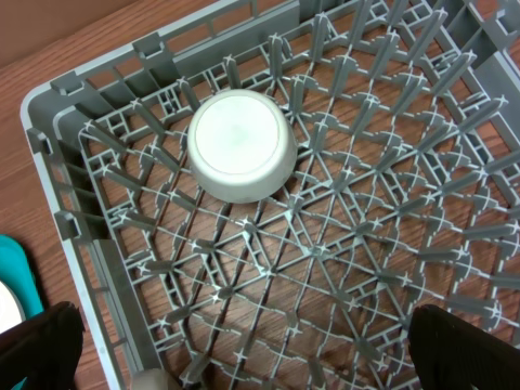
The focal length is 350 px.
How far left/right must the TCP travel to sit in line with the white bowl at (x=242, y=142)?
=> Left: 4 millimetres
Along the gripper's pointing direction, how far is the fingertip plane from the white bowl at (x=242, y=142)?
=> 253 millimetres
